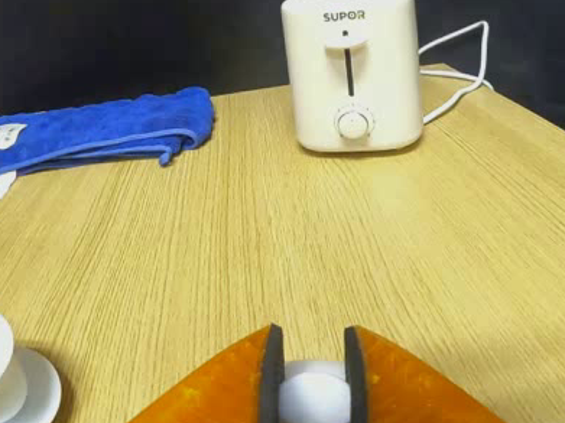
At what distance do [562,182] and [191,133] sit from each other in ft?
1.295

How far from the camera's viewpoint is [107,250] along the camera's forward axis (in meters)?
0.353

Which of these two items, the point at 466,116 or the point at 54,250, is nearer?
the point at 54,250

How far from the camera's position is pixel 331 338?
245 millimetres

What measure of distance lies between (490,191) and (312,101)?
0.631ft

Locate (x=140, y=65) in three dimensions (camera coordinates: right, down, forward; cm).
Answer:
(-21.1, -23.4, 62.5)

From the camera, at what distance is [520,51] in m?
0.620

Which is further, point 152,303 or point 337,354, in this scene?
point 152,303

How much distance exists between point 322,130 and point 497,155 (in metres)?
0.172

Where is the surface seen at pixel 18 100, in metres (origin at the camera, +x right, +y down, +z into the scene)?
(-0.426, -0.181, 0.637)

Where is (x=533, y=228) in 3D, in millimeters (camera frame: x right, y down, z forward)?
(175, 20, 293)

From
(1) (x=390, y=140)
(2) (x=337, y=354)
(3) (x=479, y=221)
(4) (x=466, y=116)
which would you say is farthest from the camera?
(4) (x=466, y=116)

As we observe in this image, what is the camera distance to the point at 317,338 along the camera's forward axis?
24.7 centimetres

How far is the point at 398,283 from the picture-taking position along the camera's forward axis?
0.277m

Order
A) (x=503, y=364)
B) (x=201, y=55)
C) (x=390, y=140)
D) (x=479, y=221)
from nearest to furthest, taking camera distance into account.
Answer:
(x=503, y=364) < (x=479, y=221) < (x=390, y=140) < (x=201, y=55)

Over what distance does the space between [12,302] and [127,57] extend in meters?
0.459

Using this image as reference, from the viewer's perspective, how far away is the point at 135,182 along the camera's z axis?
18.34 inches

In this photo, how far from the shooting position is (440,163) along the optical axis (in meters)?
0.410

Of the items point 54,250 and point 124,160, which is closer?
point 54,250

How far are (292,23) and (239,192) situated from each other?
18.5 cm

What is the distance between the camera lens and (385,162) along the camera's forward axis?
432mm

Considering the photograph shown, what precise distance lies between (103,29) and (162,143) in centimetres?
24.6

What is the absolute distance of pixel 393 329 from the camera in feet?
0.793
